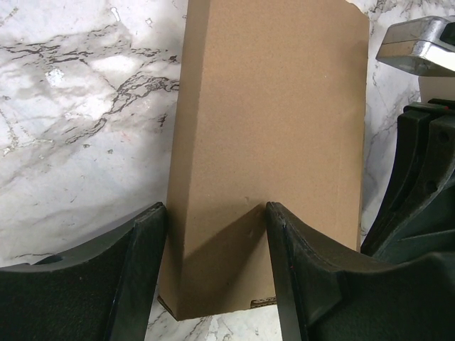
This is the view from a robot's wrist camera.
The gripper's remaining advance to be level with the narrower ready-made brown box located at [271, 108] is 4 cm.
To center on the narrower ready-made brown box located at [271, 108], the arm must translate right.
